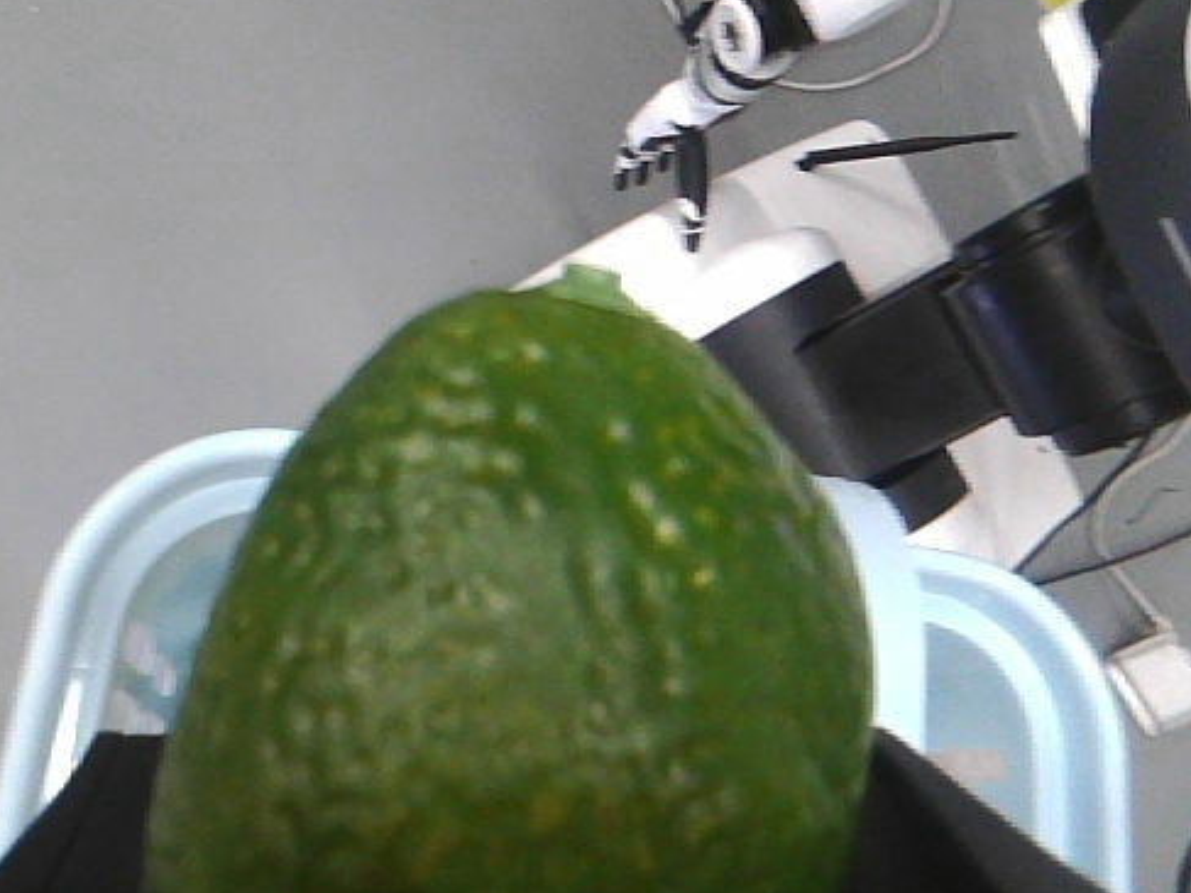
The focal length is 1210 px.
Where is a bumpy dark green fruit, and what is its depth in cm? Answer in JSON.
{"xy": [514, 656], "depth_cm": 8.2}
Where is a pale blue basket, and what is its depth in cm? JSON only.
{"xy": [52, 656], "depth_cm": 28.6}
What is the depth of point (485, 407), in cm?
9.2
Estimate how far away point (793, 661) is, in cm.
9.0
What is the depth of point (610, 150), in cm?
140.8
